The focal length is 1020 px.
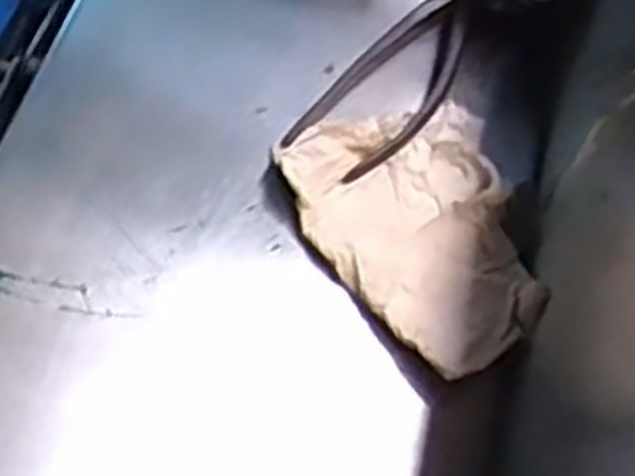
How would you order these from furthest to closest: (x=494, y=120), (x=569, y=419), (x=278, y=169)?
(x=494, y=120)
(x=278, y=169)
(x=569, y=419)

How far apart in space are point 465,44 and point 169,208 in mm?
169

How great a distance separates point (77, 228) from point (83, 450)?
90 mm

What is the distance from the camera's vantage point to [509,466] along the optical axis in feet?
1.29

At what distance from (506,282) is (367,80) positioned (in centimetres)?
12.1

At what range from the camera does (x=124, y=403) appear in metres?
0.40

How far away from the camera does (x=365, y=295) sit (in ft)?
1.37

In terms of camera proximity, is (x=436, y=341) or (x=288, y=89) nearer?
(x=436, y=341)

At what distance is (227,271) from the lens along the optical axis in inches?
16.38

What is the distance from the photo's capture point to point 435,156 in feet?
1.52

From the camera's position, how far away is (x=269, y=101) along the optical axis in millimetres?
466

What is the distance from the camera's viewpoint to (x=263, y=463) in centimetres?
43.0

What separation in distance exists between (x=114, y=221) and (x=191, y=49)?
11.1 cm

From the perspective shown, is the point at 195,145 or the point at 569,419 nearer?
the point at 569,419

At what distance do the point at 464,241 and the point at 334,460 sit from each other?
0.351ft

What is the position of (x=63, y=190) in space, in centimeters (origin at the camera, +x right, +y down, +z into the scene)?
(-10.7, -2.0, 42.5)

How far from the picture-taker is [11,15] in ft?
1.65

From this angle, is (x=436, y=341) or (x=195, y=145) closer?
(x=436, y=341)

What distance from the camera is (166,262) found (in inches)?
16.26

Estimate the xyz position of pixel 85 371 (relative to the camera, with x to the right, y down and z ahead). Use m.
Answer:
(-0.089, 0.051, 0.388)

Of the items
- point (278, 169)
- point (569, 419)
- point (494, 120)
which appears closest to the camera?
point (569, 419)

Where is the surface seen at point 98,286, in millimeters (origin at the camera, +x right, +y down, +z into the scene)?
(-87, 19, 400)
